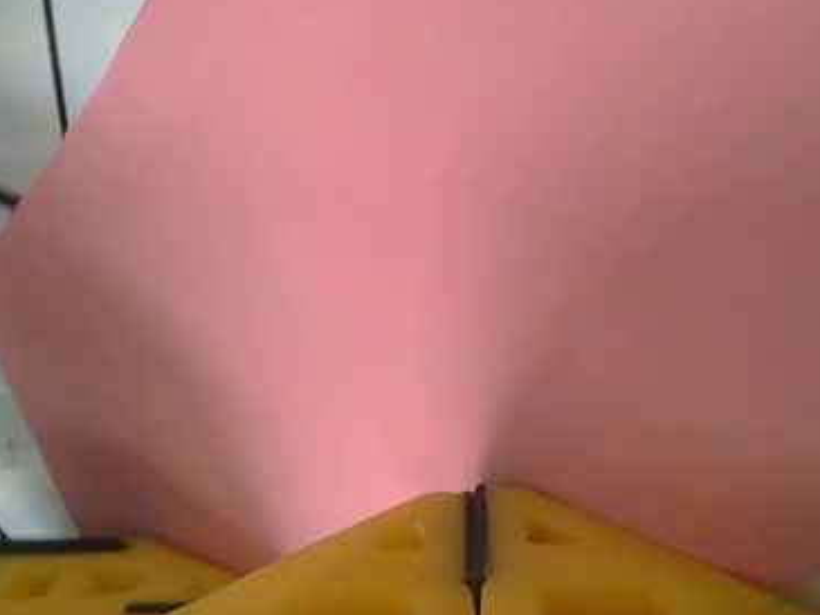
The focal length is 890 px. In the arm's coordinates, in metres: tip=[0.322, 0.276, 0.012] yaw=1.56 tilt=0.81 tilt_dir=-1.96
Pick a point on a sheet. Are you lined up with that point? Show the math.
Sheet: at (641, 115)
Going straight down, the gripper lands at: (500, 528)
Gap right in the picture ≈ 0.018 m
Gap up in the picture ≈ 0.045 m
Picture right, in the arm's axes = (cos(yaw), sin(yaw)) = (cos(1.56), sin(1.56)) = (0.011, 1.000)
Picture up, in the arm's axes = (-sin(yaw), cos(yaw)) = (-1.000, 0.011)
Move = gap right · picture right + gap up · picture up = 0.018 · (0.011, 1.000) + 0.045 · (-1.000, 0.011) = (-0.045, 0.018) m
Target = tip + move = (0.322, 0.276) + (-0.045, 0.018) = (0.277, 0.294) m
Length of the move = √((-0.045)² + 0.018²) = 0.048 m
Lined up (within 0.02 m)? 0.048 ≥ 0.02, so no
